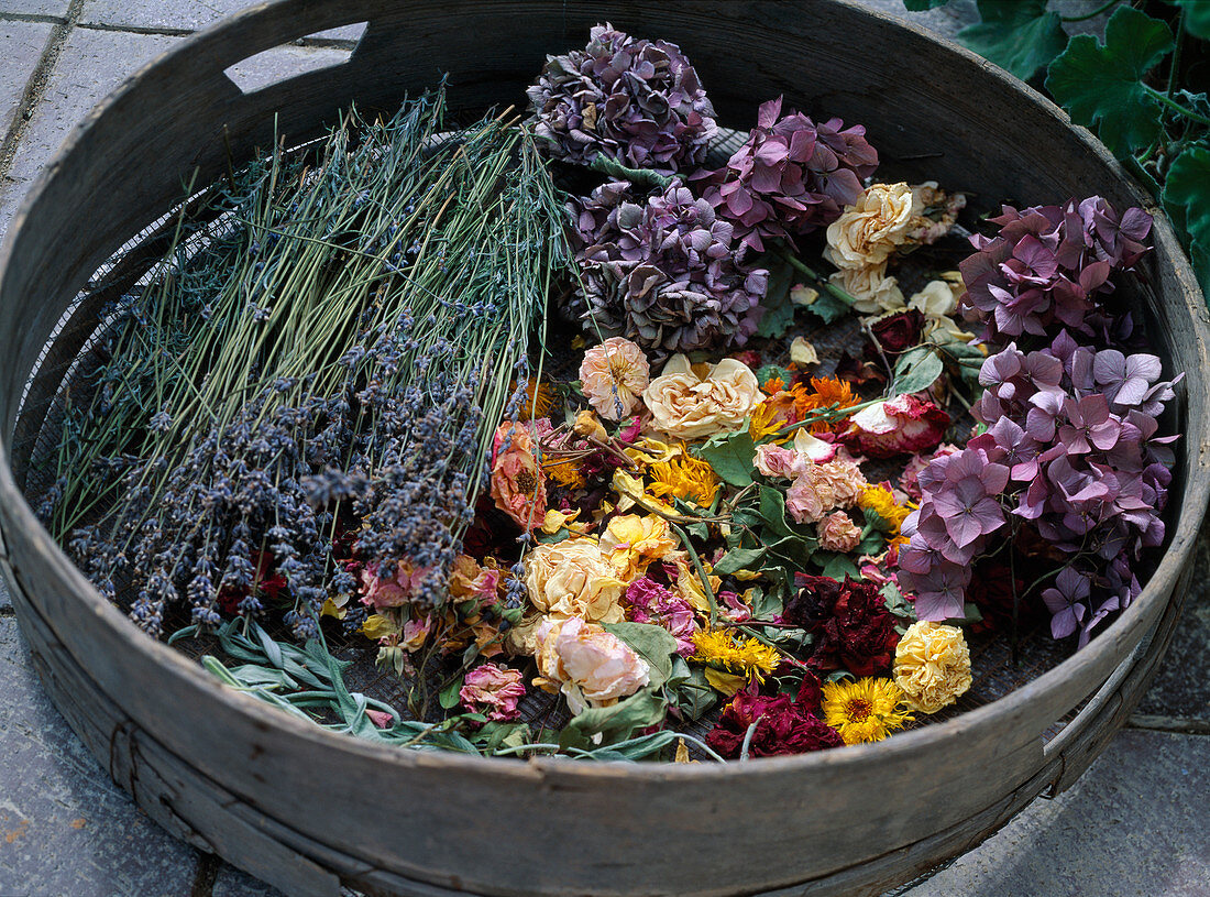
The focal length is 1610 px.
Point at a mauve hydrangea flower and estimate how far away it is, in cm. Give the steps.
Pixel: (661, 273)
Opposite edges: (573, 219), (755, 326)
Size in the image = √((755 - 573)² + (326 - 219)²) = 211 px
Physical size ≈ 11.5 cm
Depth = focal length · physical size / size in the image = 1610 · 11.5 / 211 = 87.7 cm
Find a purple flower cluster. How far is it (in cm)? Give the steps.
Pixel: (1049, 481)
Opposite edges: (935, 619), (1151, 354)
Size in the image = √((1151 - 935)² + (619 - 354)²) = 342 px
Physical size ≈ 17.1 cm
Depth = focal length · physical size / size in the image = 1610 · 17.1 / 342 = 80.5 cm
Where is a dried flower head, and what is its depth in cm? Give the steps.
Pixel: (790, 174)
Opposite edges: (715, 206), (868, 143)
Size in the image = √((868 - 715)² + (206 - 143)²) = 165 px
Physical size ≈ 9.3 cm
Depth = focal length · physical size / size in the image = 1610 · 9.3 / 165 = 90.7 cm
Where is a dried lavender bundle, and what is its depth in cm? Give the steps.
Pixel: (312, 373)
Opposite edges: (113, 595), (525, 131)
Size in the image = √((525 - 113)² + (595 - 131)²) = 621 px
Physical size ≈ 30.7 cm
Depth = focal length · physical size / size in the image = 1610 · 30.7 / 621 = 79.6 cm
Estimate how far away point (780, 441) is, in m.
0.881
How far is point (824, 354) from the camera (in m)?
0.948
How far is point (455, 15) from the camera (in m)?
0.904
